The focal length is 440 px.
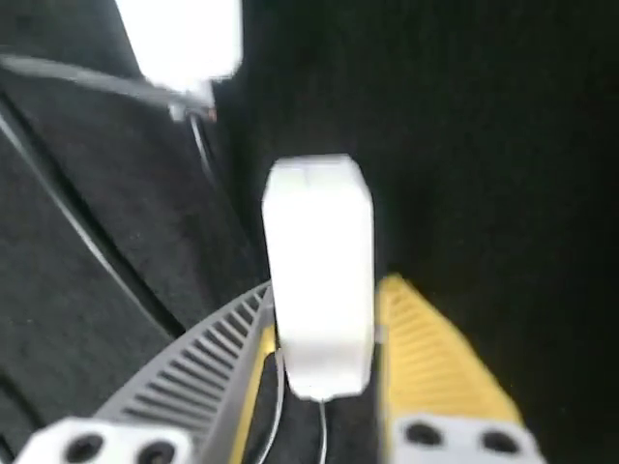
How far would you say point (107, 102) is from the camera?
11.0 centimetres

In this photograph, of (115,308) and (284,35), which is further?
(115,308)

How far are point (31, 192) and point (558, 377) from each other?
0.158m

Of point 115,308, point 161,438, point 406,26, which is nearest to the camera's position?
point 161,438

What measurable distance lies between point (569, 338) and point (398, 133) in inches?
3.05

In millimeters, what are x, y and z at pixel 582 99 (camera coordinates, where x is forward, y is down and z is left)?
(105, -32, -66)

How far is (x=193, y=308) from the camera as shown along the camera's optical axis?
0.420ft

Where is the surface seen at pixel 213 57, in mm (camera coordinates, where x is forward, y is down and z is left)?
(81, -32, 18)

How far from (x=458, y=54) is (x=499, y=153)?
0.026 m

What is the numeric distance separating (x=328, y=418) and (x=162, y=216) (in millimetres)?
80

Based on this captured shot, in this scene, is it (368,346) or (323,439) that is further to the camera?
(323,439)

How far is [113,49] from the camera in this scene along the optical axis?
4.16 inches

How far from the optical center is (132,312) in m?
0.129

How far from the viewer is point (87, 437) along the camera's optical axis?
0.239 feet

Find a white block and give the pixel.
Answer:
[319,243]

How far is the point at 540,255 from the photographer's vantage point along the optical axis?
11.8 centimetres

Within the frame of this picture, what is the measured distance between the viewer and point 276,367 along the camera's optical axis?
133mm

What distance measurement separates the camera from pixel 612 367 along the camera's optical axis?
12.8cm
